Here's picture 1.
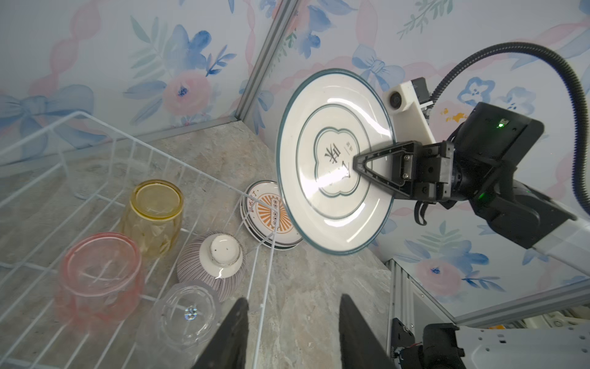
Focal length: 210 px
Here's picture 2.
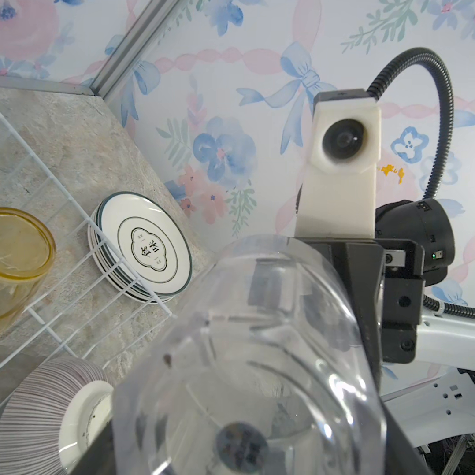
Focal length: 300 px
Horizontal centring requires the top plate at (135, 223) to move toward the right.
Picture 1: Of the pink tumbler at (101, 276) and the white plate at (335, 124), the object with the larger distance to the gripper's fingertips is the pink tumbler.
